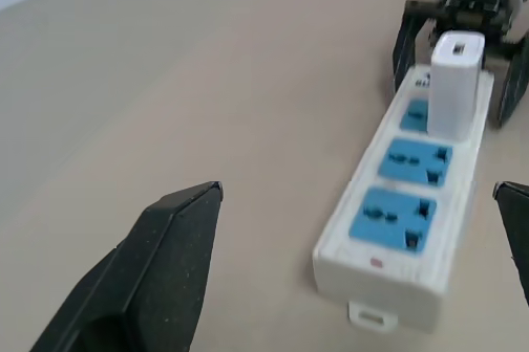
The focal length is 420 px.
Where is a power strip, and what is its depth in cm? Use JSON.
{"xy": [384, 253], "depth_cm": 17.3}
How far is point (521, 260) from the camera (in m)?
0.091
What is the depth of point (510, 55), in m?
0.283
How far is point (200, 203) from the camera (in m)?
0.089
